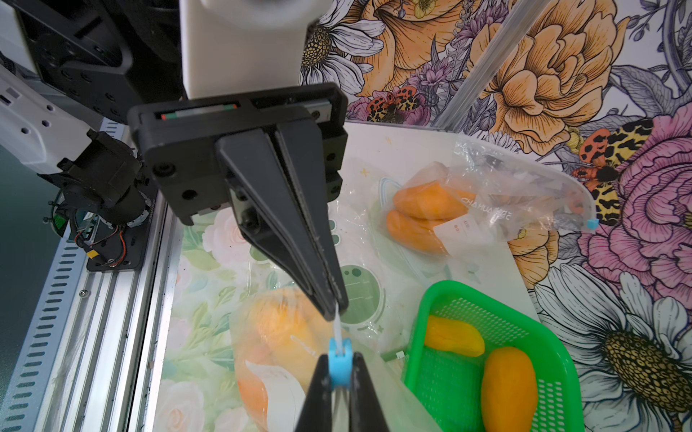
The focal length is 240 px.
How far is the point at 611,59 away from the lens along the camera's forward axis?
399mm

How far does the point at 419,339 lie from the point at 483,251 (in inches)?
12.61

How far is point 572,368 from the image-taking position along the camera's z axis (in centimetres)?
37.3

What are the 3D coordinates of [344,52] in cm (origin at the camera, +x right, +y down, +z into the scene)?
(1.1, -36.8, 54.9)

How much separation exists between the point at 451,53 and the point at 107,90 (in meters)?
0.668

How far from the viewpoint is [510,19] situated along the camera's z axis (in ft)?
1.716

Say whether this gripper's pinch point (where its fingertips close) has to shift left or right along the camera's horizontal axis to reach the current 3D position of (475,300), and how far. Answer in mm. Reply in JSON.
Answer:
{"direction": "right", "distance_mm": 225}

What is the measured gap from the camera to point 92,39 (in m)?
0.147

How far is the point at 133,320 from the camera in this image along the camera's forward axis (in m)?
0.360

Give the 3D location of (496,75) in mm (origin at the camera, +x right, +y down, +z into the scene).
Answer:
(389, -347, 599)

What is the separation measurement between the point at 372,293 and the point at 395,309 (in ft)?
0.164

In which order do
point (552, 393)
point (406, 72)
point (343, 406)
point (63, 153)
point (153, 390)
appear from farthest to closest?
point (406, 72) > point (552, 393) > point (153, 390) > point (63, 153) > point (343, 406)

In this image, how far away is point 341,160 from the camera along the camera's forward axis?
0.163 meters

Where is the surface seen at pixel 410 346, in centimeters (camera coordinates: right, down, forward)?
(10.1, 16.0, 34.4)

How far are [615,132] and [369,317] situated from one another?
0.498 metres

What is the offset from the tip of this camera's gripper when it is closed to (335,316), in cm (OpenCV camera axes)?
(-0.2, -1.6, 0.4)

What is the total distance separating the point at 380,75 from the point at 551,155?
410 millimetres

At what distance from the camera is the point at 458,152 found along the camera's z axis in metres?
0.321

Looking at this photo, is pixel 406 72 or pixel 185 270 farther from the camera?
pixel 406 72

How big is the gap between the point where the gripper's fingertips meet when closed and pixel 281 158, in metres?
0.086

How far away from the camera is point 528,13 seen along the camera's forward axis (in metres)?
0.506

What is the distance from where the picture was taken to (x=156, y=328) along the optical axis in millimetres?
367

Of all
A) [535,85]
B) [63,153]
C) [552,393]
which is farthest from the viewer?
[535,85]

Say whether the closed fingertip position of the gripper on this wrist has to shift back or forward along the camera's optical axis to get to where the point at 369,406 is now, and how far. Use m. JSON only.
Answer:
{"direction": "back", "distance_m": 0.027}

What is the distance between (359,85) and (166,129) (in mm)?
614

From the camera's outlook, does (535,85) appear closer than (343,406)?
No

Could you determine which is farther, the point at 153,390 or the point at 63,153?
the point at 153,390
